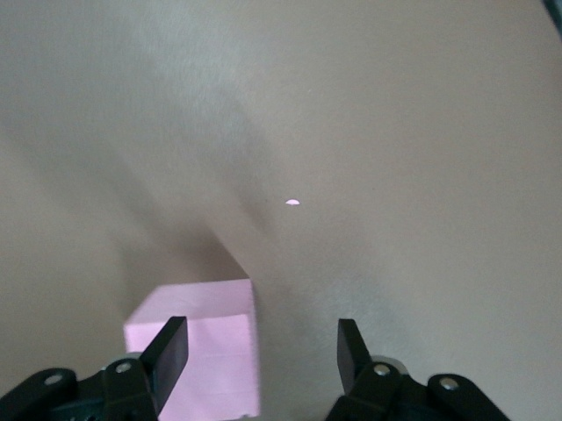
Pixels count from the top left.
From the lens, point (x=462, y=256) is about 0.251 m away.
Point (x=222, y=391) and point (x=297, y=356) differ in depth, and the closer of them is point (x=222, y=391).
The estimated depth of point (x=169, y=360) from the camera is 0.131 m.
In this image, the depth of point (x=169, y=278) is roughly 0.232 m.
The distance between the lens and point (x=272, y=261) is 0.237 m.
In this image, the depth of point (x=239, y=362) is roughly 0.181 m.
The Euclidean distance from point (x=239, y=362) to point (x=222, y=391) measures 0.019 m.
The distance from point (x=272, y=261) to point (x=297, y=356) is 0.074 m.
